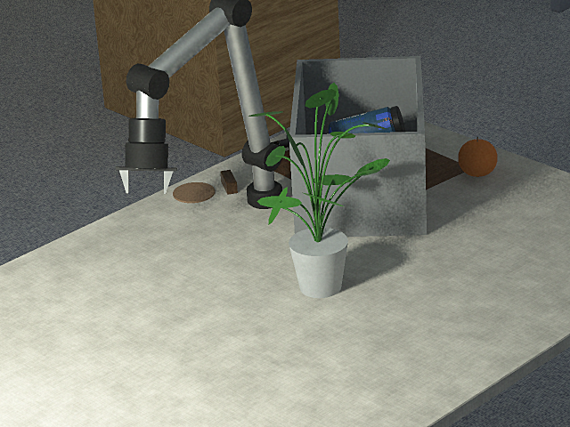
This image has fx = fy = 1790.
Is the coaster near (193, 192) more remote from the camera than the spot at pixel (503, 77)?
no
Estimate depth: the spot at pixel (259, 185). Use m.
3.65 m
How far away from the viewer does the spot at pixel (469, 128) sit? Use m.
5.69 m
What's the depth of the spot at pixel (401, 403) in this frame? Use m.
3.01 m
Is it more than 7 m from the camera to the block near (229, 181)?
no
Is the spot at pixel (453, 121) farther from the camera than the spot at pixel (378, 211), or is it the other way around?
the spot at pixel (453, 121)
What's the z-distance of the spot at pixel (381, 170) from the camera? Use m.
3.46 m
